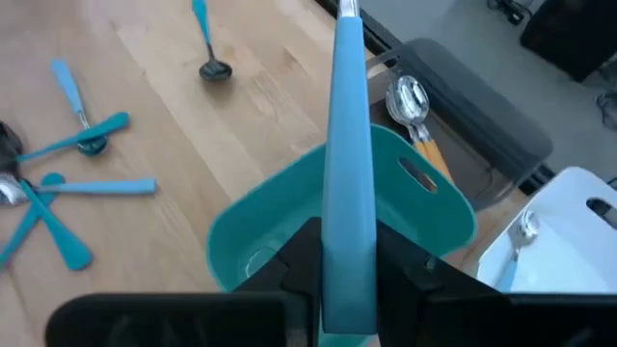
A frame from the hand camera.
Operator: Find the distance between point [160, 119] and the camera.
Robot: 0.367m.
Operator: nearer the camera? point [283, 164] or point [377, 140]
Robot: Point [377, 140].
Operator: Tell me the distance between the camera and point [307, 140].
Robot: 0.381m.
Operator: Compute the depth of point [219, 97] in camera coordinates.
Robot: 0.395m.
Operator: At what distance from the camera does point [109, 186] appear?
Robot: 0.312m.
Operator: what depth is point [439, 18] at
Robot: 2.110m.
Operator: What's the straight distance from point [160, 119] over to point [307, 140]?
Robot: 0.175m.
Operator: What is the distance between point [283, 164] and point [219, 97], measured point to point?
Robot: 0.126m.
